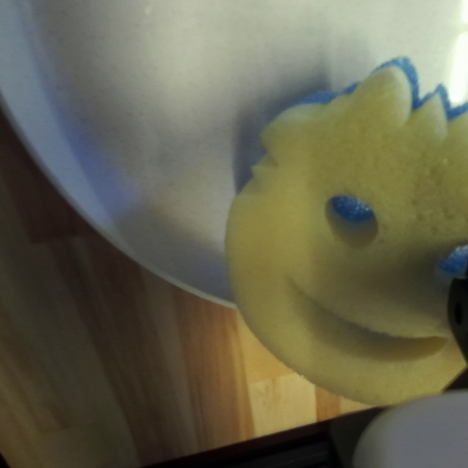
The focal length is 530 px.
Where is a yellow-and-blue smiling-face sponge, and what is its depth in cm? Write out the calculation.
Location: (292, 257)
Edges: (284, 363), (464, 104)
Span in pixels = sqrt((464 - 284)^2 + (363 - 104)^2) = 315 px
Actual span ≈ 9.5 cm
Depth = focal length * actual span / span in pixels = 530 * 9.5 / 315 = 16.0 cm
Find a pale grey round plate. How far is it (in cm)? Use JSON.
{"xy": [142, 119], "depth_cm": 17.7}
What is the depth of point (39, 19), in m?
0.152
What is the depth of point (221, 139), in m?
0.188
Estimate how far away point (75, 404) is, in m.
0.243
